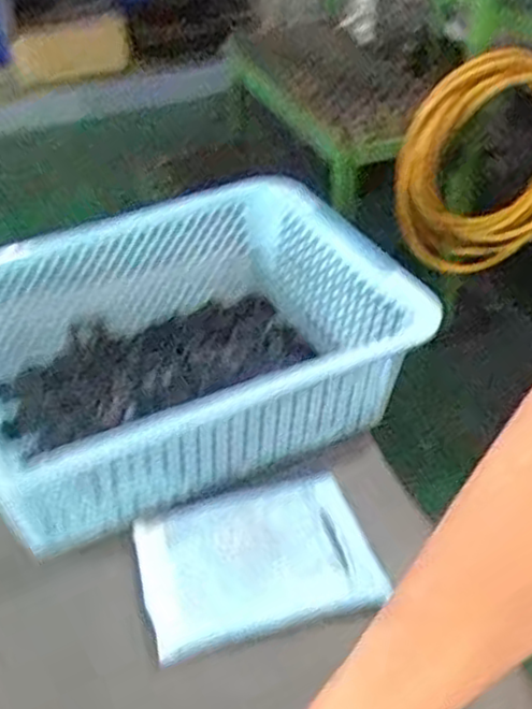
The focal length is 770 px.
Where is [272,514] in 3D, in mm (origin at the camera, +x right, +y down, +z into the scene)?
(5, 121, 572)

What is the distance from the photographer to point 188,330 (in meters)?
0.790

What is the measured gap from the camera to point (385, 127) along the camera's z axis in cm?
147.9

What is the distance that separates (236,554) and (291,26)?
2199 millimetres

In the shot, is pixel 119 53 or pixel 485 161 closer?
pixel 485 161

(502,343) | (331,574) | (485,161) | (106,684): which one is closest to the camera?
(106,684)

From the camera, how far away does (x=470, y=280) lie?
1.695m

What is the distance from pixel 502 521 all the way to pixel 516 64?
131.4cm

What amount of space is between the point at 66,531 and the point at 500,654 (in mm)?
362

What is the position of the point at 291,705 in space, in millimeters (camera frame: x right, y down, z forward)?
(17, 232, 491)

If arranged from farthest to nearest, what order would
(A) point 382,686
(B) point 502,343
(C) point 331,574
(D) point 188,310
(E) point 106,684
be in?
(B) point 502,343 → (D) point 188,310 → (C) point 331,574 → (E) point 106,684 → (A) point 382,686

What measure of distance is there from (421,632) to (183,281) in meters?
0.555

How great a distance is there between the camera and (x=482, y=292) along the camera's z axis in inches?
67.59

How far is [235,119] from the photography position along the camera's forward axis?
2775 millimetres

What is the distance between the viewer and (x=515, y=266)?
171.6cm

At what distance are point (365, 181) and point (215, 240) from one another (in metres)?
0.762

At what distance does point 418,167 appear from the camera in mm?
1477

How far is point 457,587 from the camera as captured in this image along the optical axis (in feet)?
0.972

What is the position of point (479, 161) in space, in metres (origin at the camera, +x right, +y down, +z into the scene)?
(0.406, -0.365, 1.540)

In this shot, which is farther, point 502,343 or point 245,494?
point 502,343

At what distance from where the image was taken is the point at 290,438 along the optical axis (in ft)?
2.047

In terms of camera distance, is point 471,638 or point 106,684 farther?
point 106,684

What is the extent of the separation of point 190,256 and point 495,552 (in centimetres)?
55.3
